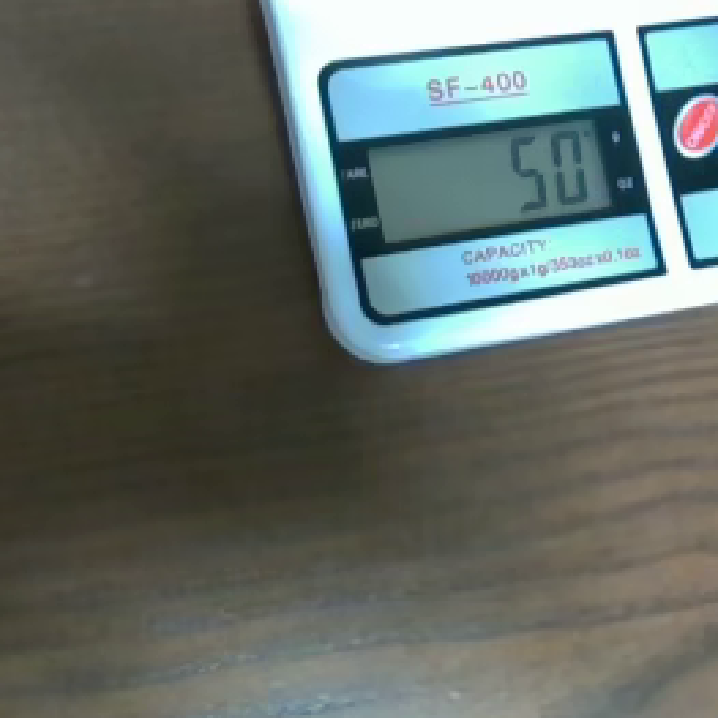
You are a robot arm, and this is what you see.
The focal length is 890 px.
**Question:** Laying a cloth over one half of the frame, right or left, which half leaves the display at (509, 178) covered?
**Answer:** right

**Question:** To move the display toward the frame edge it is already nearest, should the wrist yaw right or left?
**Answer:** left

